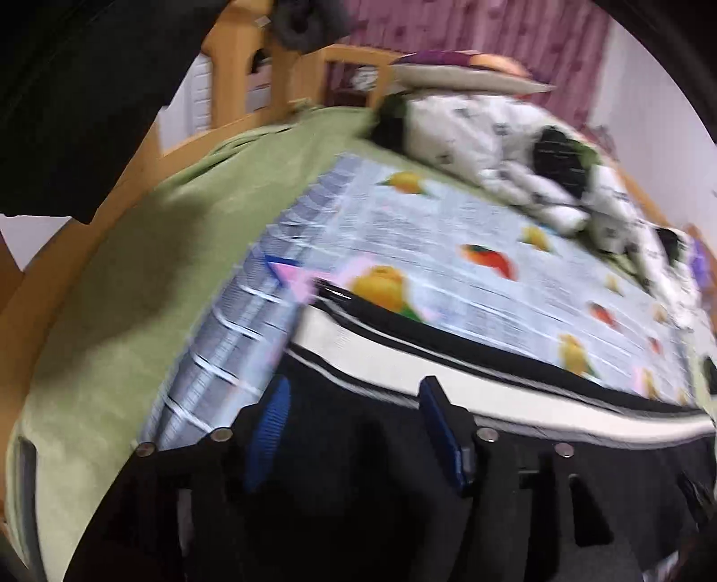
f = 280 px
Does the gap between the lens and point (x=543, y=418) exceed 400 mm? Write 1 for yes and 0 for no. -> 0
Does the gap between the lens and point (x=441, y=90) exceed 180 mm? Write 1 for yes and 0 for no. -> 1
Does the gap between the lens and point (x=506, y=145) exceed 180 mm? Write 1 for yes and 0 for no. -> 1
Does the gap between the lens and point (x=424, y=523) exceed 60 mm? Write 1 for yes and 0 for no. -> 1
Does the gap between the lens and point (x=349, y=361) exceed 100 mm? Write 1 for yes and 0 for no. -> 1
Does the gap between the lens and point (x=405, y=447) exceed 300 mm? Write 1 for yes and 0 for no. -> 0
